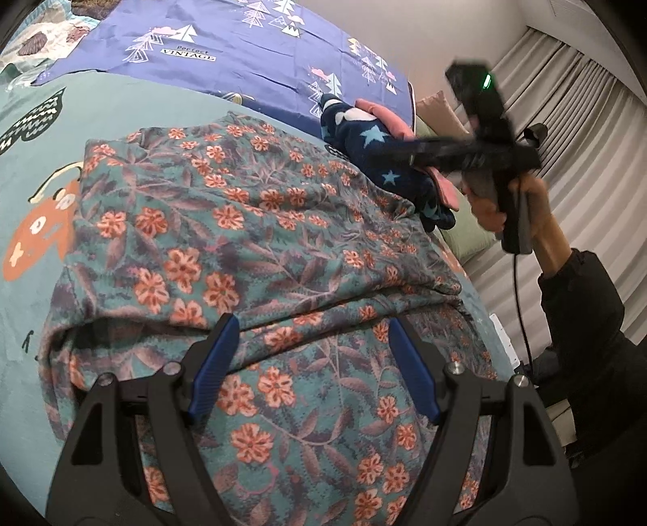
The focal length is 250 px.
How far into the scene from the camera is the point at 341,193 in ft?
0.954

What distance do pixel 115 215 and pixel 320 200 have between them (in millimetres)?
175

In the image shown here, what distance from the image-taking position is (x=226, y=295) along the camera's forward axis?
116 mm

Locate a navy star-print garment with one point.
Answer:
[376, 150]

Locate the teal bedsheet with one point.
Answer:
(81, 117)

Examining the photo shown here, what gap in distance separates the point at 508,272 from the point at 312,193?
1425 millimetres

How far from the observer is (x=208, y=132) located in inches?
7.97

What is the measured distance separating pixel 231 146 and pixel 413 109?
51.93 inches

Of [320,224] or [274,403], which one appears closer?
[274,403]

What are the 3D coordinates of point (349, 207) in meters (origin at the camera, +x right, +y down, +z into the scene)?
(0.039, -0.052, 0.264)

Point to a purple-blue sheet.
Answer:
(243, 45)

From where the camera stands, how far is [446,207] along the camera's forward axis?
0.403m

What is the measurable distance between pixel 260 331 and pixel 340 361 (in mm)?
48

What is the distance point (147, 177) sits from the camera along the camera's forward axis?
12.1cm

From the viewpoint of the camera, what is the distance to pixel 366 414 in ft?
0.370

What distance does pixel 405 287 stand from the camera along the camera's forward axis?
0.214m

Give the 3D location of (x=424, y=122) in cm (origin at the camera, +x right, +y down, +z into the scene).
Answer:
(66.7, -79.2, 122.1)

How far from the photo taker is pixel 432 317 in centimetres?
22.5

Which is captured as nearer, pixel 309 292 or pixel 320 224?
pixel 309 292

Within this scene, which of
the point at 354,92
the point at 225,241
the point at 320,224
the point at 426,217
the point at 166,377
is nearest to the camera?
the point at 166,377
